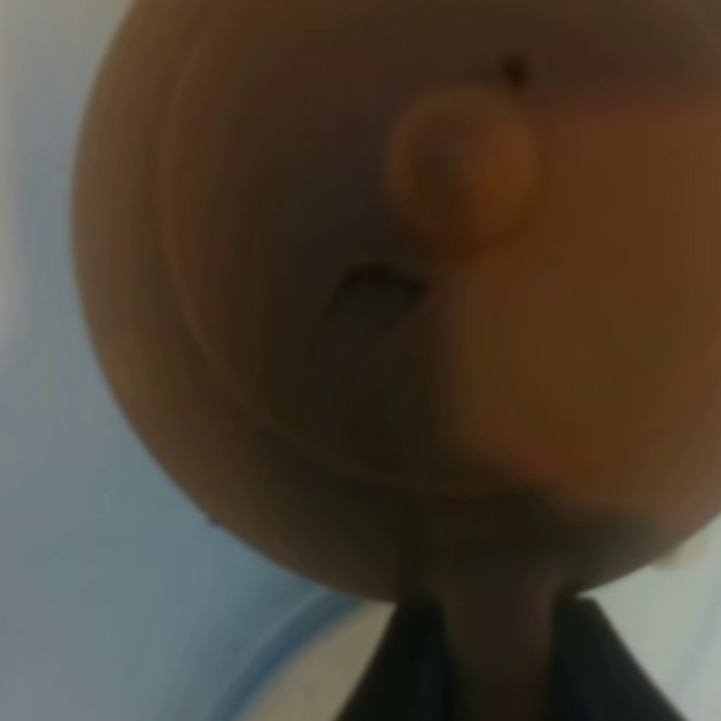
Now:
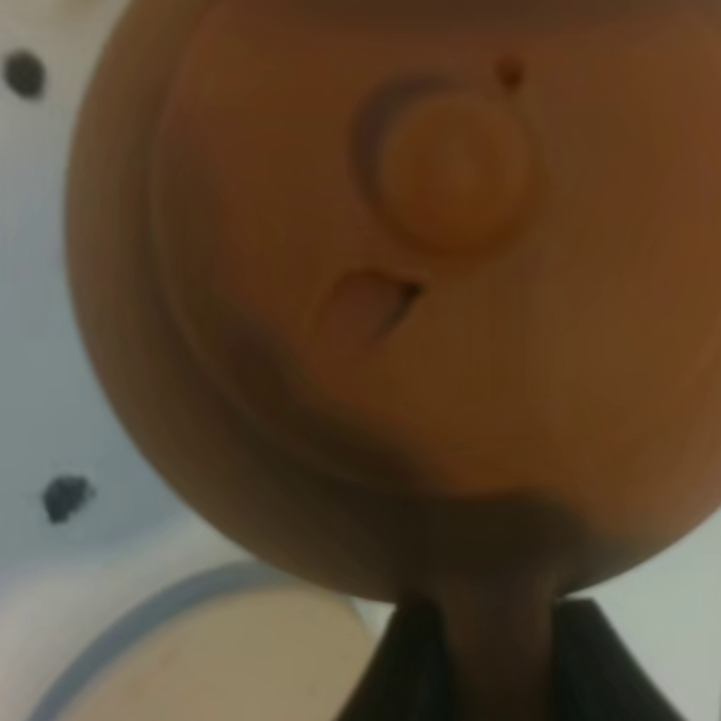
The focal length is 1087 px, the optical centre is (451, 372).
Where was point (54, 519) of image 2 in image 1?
[216, 524]
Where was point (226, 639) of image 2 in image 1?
hidden
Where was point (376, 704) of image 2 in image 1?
on the gripper
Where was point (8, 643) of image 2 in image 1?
[181, 652]
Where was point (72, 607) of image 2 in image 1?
[243, 613]
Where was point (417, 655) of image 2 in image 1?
on the gripper
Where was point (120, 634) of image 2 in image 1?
[294, 639]
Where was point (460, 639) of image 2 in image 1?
on the gripper
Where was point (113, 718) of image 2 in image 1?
out of view
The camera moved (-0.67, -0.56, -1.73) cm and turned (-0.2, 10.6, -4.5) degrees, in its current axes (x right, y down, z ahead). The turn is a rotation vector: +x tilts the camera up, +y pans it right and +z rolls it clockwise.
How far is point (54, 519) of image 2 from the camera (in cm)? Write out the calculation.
Same point in image 1: (216, 524)
Lens distortion: small
Corrected for the turn = (216, 524) rotated by (0.2, -10.6, 4.5) degrees = (-18, 501)
Parallax in x = -18 − 54 = -72 px
Pixels from centre = -18 − 451 = -469 px
Depth = (focal length × move right − pixels from centre × move ahead) ÷ parallax = (1087 × (-0.67) − (-469) × (-1.73)) ÷ (-72) = (-728.29 − 811.37) ÷ (-72) = -1539.66 ÷ (-72) = 21.4 cm
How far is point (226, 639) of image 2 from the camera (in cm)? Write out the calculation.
Same point in image 1: hidden, so can't triangulate
Estimated depth ≈ 24.2 cm
